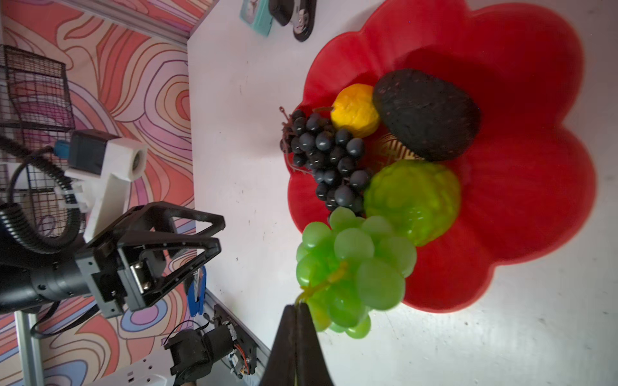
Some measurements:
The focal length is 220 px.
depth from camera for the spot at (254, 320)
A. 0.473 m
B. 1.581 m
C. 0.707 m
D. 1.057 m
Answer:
A
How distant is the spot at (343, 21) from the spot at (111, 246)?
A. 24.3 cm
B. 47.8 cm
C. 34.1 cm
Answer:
C
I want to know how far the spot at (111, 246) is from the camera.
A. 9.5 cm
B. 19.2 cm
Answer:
B
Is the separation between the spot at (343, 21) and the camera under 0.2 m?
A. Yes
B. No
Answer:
B
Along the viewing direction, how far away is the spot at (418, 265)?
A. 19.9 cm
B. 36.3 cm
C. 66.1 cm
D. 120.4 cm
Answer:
A
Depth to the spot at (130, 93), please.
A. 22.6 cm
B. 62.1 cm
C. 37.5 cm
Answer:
B
